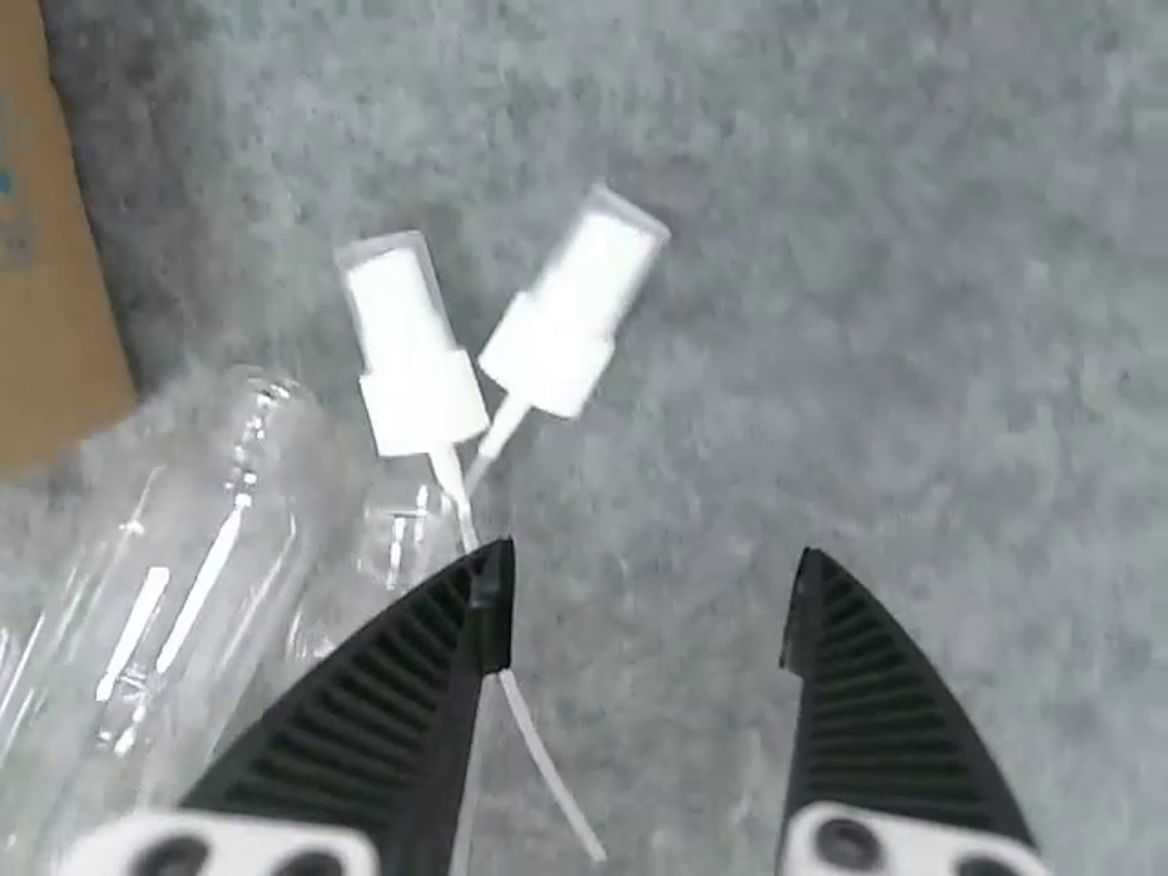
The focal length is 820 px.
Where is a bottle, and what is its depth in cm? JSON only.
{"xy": [188, 575], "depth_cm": 19.3}
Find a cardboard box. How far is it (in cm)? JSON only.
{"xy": [66, 387], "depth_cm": 16.7}
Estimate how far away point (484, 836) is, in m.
0.213
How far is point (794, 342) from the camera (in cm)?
18.6
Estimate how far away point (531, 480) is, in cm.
19.1
